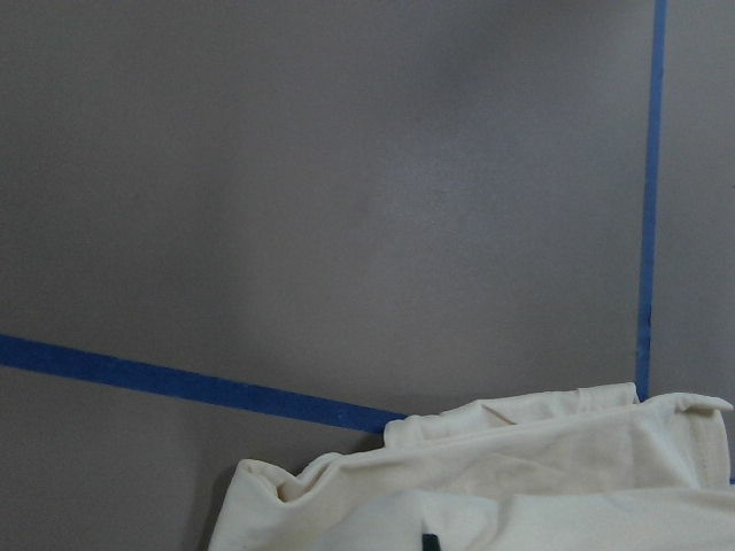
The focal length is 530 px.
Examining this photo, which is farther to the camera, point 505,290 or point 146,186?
point 505,290

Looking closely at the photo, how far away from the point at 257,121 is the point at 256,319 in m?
0.084

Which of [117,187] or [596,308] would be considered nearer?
[117,187]

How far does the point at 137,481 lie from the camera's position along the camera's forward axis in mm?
188

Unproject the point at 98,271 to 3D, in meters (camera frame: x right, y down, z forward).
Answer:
(-0.098, -0.003, 0.194)

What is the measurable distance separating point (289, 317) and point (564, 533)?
5.72 inches

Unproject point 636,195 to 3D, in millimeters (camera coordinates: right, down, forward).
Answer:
(155, -48, 308)

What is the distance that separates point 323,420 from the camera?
21.7 centimetres

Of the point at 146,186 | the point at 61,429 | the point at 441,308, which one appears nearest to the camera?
the point at 61,429

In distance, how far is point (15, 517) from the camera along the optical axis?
0.568 ft

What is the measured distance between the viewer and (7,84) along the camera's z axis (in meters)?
0.191

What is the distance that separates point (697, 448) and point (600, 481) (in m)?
0.087

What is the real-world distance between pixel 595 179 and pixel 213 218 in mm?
209

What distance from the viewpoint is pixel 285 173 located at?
0.227m

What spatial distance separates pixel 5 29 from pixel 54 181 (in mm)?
60

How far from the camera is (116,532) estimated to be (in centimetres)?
18.3

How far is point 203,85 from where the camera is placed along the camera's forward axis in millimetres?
220

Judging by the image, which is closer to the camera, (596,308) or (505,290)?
(505,290)

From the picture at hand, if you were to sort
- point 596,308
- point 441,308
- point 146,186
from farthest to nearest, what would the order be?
point 596,308 → point 441,308 → point 146,186

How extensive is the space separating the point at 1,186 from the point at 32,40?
0.188 ft

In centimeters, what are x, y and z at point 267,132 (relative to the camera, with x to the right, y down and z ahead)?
(-4.3, -6.2, 22.7)

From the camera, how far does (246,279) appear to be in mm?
214

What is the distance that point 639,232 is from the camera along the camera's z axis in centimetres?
30.4
